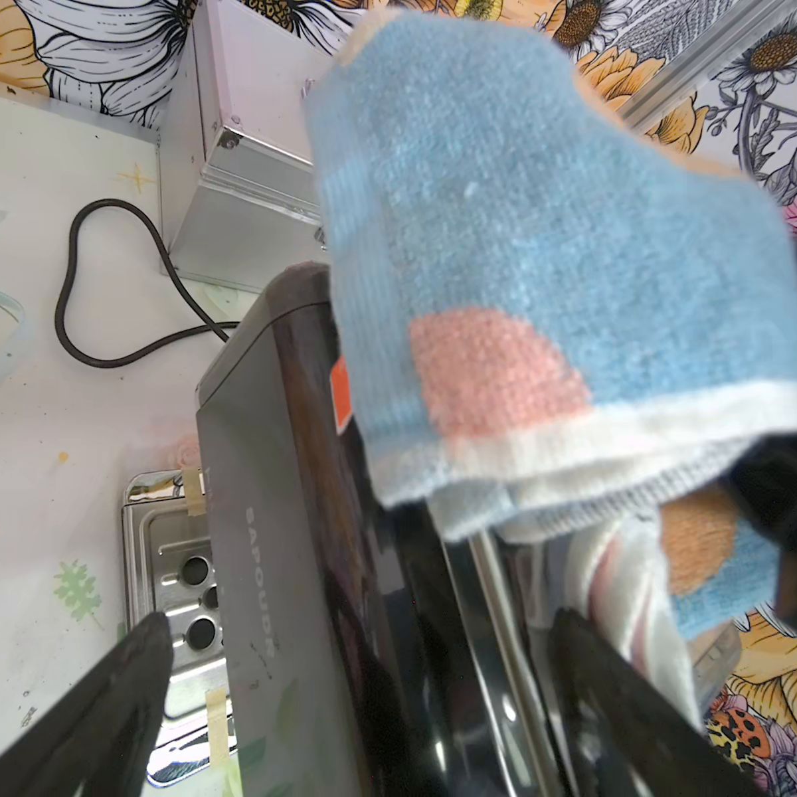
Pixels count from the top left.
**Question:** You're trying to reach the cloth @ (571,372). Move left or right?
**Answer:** right

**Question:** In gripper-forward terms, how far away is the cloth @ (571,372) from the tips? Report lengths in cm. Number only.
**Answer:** 0.6

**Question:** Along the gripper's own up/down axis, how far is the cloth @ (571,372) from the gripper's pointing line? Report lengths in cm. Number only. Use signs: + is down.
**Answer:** -5.6

